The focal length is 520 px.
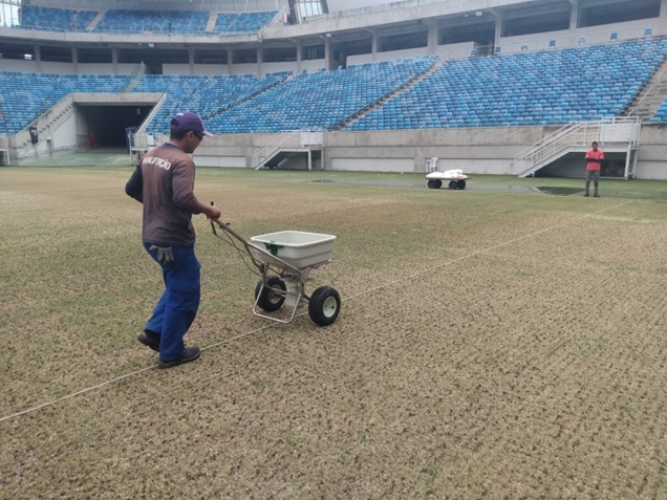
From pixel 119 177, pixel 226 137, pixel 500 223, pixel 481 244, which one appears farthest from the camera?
pixel 226 137

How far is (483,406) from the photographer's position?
323cm

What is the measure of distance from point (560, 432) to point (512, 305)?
2383 mm

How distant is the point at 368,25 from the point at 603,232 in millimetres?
34950

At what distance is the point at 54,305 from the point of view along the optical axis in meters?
5.19

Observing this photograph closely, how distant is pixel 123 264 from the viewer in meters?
6.93

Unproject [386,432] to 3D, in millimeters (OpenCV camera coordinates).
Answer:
(302, 1040, 2941)

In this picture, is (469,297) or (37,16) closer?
(469,297)

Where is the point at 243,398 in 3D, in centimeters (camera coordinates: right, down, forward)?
(-58, 96, 332)

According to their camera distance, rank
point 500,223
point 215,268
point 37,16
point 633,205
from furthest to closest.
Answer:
1. point 37,16
2. point 633,205
3. point 500,223
4. point 215,268

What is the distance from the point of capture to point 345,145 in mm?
28453

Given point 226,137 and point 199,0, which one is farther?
point 199,0

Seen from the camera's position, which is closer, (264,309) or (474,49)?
(264,309)

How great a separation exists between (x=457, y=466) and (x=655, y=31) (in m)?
35.9

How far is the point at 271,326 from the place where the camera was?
4664mm

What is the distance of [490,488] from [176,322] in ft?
7.68

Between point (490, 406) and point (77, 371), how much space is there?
9.36 feet

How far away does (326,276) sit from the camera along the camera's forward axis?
251 inches

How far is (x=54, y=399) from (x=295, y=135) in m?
27.0

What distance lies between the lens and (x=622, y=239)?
857cm

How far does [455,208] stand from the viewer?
12.5 meters

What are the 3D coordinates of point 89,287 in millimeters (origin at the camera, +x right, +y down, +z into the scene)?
(-2741, 424, 5805)

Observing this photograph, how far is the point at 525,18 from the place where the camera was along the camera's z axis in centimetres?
3581
